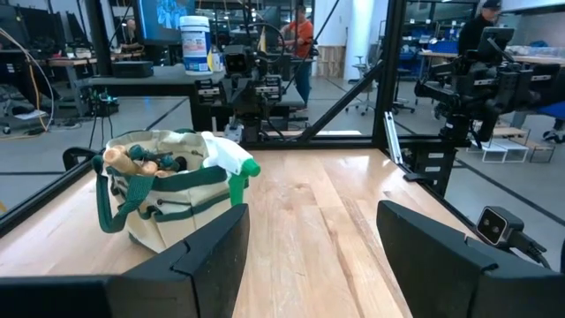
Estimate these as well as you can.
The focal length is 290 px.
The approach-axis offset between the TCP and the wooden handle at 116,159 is 18.3 centimeters.
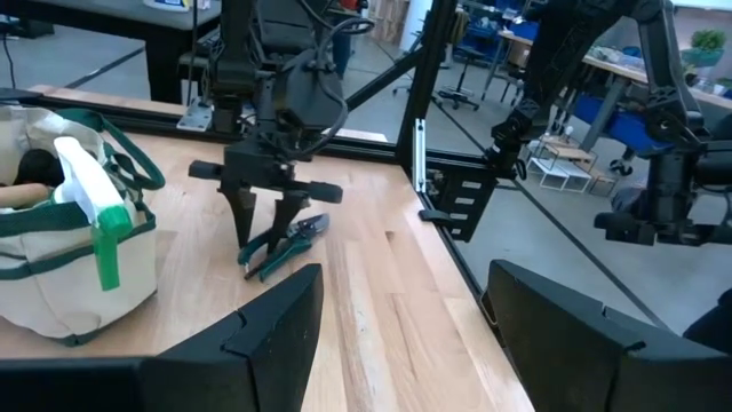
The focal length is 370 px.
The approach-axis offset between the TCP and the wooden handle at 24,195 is 17.8 centimeters.
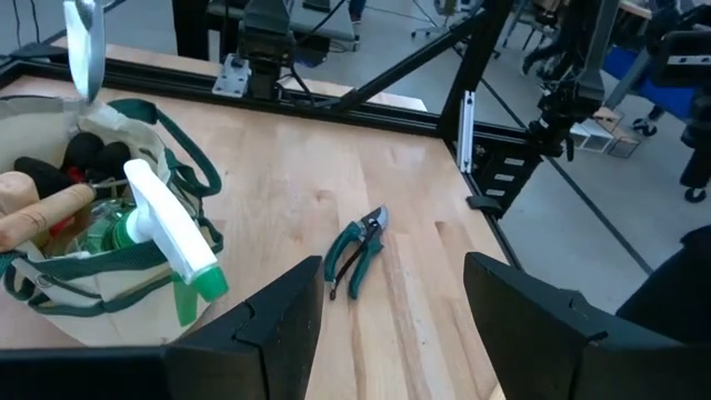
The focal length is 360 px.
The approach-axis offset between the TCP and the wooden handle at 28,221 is 7.9 centimeters.
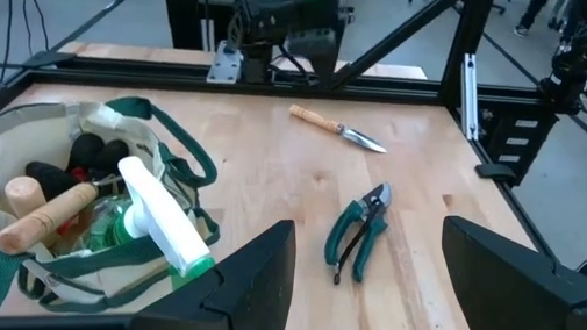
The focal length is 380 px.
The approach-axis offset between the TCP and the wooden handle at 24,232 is 8.4 centimeters.
